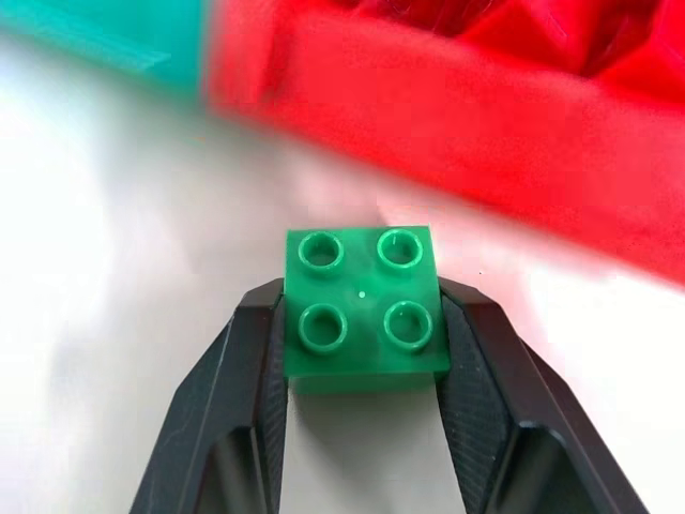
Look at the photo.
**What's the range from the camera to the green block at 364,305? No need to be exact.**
approx. 8 cm

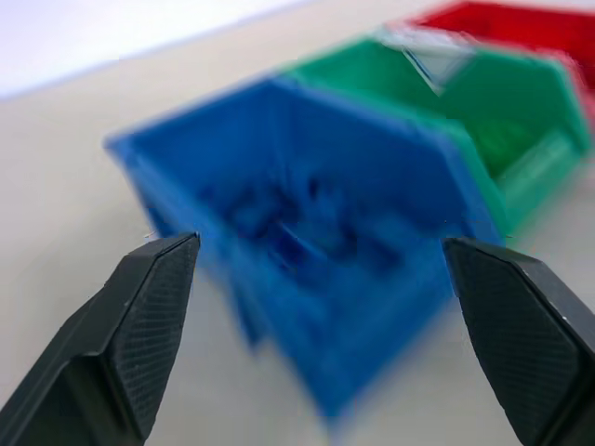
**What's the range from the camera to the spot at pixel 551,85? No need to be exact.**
approx. 23 cm

